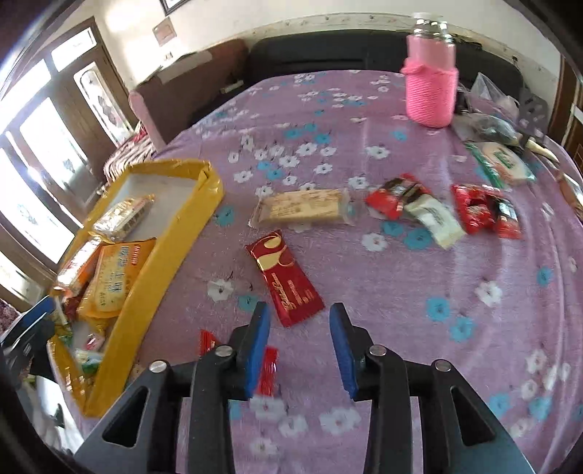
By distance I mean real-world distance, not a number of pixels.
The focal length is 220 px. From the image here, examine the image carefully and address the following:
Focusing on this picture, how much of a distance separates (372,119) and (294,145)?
0.127 m

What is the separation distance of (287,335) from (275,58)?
1.606m

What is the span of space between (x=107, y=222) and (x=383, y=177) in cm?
35.1

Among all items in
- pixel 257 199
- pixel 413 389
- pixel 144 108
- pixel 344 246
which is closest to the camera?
pixel 413 389

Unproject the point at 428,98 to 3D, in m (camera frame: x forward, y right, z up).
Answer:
(0.220, 0.183, 0.213)

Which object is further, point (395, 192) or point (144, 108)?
point (144, 108)

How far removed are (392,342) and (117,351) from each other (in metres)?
0.229

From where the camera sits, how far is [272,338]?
156mm

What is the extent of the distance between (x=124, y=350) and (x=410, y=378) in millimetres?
220

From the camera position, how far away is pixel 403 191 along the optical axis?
185 mm

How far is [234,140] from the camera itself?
0.293 m

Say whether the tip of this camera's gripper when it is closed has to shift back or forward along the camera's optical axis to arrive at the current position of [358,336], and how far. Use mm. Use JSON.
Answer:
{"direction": "back", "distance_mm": 41}

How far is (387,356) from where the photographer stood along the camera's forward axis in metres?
0.074

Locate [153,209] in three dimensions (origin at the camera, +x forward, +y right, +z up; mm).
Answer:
(260, -198, 56)

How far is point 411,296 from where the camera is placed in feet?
0.495

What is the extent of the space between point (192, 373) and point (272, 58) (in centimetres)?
165.4

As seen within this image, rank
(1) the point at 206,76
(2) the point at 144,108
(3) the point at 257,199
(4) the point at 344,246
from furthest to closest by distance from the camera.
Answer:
(1) the point at 206,76 → (2) the point at 144,108 → (3) the point at 257,199 → (4) the point at 344,246

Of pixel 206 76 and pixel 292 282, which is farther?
pixel 206 76

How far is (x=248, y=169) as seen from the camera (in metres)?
0.270

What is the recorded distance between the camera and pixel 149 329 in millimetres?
176

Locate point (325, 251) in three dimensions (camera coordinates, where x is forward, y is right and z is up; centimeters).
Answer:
(18.5, 2.3, -0.1)

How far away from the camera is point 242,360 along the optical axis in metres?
0.069

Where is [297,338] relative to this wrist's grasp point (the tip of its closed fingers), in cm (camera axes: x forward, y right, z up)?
(2.4, -0.1, -2.6)

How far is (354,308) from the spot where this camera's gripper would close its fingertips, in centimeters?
4.9

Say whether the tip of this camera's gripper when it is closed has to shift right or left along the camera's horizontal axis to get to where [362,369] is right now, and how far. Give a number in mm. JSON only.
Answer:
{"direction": "right", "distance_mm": 23}

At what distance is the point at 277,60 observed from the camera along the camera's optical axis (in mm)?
1069

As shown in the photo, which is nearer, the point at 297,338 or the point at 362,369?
the point at 362,369
